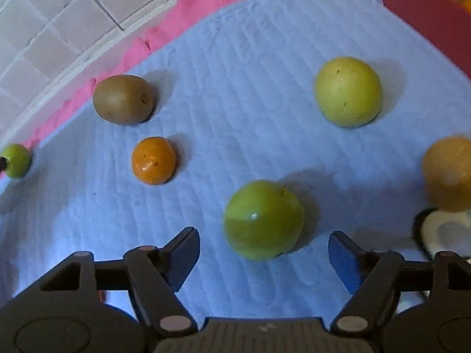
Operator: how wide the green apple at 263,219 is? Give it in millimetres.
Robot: 46 mm
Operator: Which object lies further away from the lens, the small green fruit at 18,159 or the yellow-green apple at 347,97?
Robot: the small green fruit
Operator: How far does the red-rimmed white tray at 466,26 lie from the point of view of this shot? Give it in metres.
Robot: 0.148 m
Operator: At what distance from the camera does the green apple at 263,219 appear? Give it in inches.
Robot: 6.2 in
